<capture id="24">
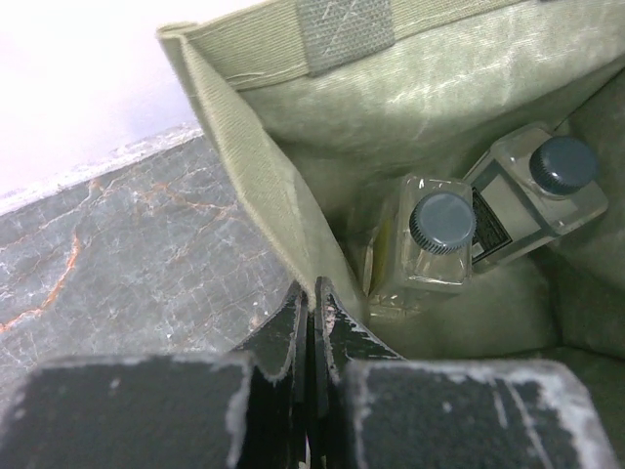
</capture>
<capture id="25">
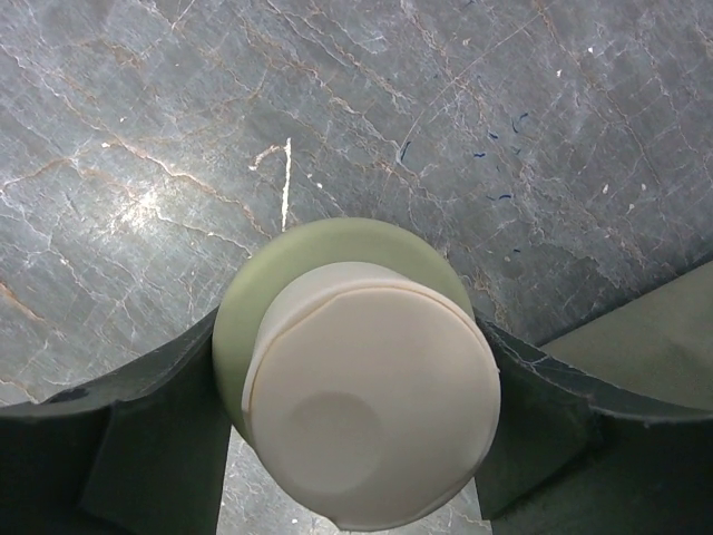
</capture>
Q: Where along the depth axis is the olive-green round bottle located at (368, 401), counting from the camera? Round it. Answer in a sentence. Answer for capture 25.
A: It's about 3 inches away.
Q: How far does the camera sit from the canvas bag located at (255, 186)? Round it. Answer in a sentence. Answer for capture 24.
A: I'd estimate 5 inches.
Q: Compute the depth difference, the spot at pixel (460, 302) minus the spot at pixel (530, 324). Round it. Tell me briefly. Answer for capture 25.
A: About -5 inches.
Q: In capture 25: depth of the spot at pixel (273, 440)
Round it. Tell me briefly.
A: About 3 inches.
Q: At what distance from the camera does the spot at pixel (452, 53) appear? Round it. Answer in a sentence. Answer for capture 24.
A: Its depth is about 7 inches.
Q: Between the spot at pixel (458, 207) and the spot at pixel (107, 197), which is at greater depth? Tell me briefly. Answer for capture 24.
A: Looks like the spot at pixel (107, 197).
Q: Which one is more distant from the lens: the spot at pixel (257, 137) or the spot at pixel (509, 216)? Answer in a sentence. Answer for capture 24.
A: My answer is the spot at pixel (509, 216).
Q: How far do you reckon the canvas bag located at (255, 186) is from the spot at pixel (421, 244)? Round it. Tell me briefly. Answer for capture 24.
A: About 5 inches, straight-line.
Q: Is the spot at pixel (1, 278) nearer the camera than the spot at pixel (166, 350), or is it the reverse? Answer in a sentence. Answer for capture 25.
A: The spot at pixel (166, 350) is the nearer one.
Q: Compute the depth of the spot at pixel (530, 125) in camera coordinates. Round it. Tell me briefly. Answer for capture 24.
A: Depth: 10 inches.
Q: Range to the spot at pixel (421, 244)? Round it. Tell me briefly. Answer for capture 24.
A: About 8 inches.
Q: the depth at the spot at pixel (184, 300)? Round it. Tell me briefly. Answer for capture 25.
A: Maybe 9 inches.
